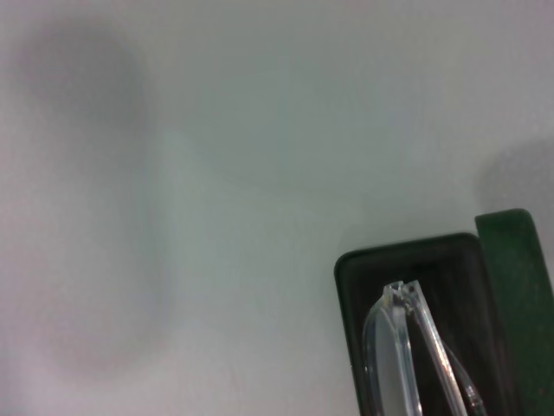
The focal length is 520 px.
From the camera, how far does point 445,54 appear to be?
0.890ft

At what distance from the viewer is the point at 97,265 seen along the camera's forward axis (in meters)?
0.266

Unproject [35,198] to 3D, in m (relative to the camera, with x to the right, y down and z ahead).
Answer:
(-0.128, -0.005, 0.274)

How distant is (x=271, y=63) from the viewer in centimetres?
27.8

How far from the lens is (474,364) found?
244 mm

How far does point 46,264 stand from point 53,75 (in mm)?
102

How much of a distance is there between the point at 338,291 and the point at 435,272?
0.155 ft

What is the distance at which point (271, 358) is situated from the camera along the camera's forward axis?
0.826ft

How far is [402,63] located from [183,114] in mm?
117

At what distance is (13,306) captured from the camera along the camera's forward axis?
26.5 cm

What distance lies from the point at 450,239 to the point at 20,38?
253mm

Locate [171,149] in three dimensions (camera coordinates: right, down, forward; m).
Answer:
(-0.058, -0.031, 0.273)

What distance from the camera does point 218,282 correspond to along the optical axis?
0.852 feet

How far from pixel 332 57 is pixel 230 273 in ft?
0.407

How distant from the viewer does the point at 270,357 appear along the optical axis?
0.826ft

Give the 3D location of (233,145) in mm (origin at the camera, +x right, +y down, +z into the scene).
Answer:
(-26, -33, 271)

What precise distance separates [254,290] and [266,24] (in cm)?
14.1

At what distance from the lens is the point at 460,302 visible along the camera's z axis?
0.816 ft
